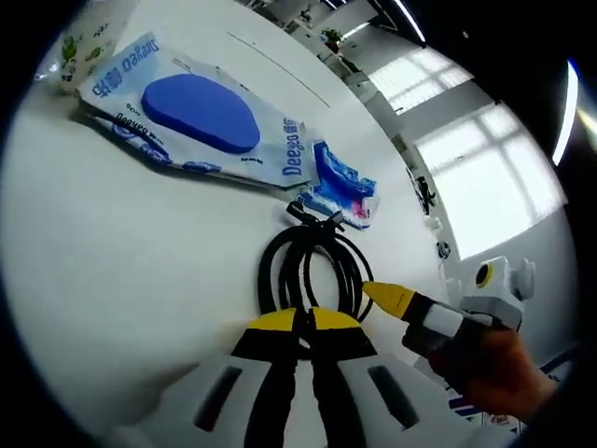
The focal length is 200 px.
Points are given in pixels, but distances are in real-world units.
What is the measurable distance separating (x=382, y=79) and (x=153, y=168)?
182.51 inches

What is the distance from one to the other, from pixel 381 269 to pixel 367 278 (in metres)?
0.055

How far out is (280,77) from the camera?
0.278 metres

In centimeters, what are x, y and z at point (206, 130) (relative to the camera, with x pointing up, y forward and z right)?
(6.6, 11.7, -7.0)

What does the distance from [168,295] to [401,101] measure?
397.0 centimetres

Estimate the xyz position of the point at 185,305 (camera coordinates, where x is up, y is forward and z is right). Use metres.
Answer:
(-0.044, 0.084, -0.064)

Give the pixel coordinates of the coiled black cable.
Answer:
(312, 271)

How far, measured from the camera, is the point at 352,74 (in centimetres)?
250.9

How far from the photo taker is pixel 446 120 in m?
2.051

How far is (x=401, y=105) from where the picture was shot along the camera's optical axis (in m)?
2.774

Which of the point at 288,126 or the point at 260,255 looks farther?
the point at 288,126

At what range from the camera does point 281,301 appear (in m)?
0.129

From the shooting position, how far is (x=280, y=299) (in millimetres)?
130

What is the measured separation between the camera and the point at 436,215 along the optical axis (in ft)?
6.544

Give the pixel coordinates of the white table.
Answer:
(121, 271)

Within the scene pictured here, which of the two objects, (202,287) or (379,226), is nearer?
(202,287)

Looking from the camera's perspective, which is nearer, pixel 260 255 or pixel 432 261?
pixel 260 255

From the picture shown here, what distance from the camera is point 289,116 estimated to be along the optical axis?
24.0cm

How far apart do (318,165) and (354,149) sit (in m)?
0.231
